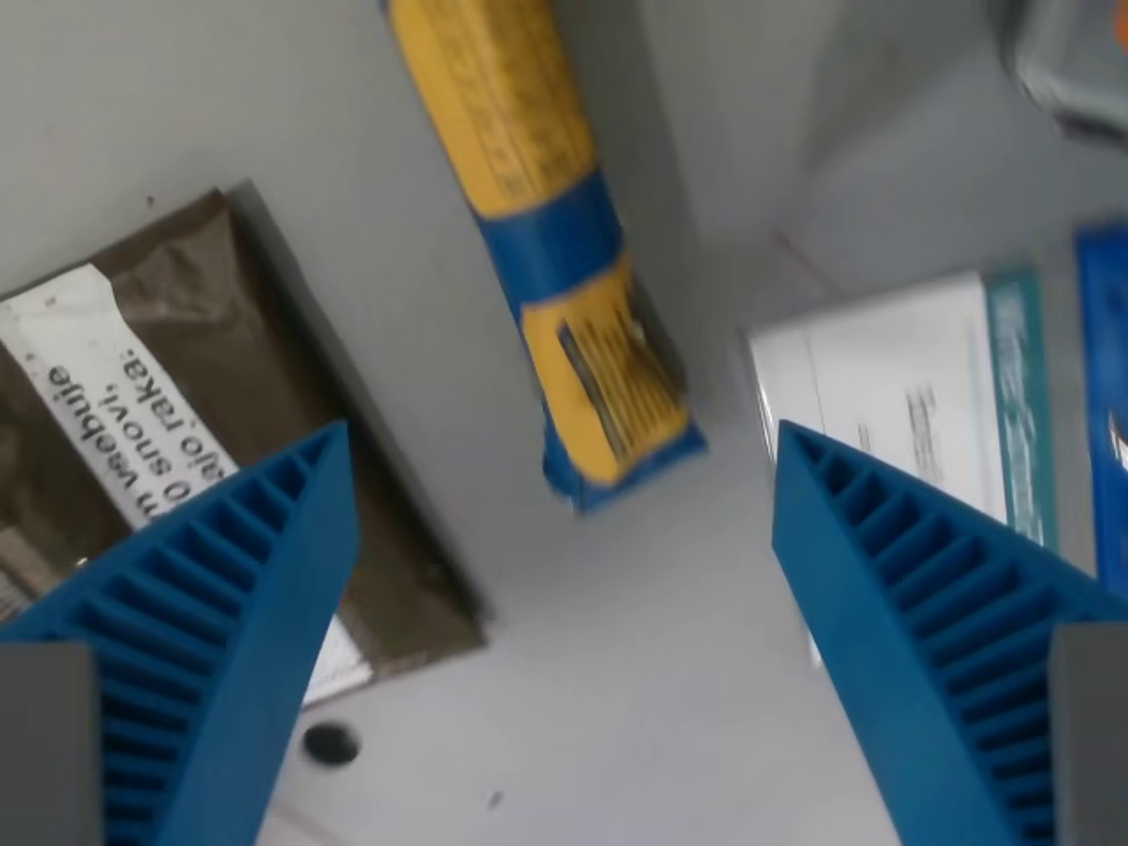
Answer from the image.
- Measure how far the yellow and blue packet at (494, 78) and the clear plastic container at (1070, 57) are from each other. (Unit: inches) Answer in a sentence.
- The estimated distance from the clear plastic container at (1070, 57) to the yellow and blue packet at (494, 78) is 5.0 in.
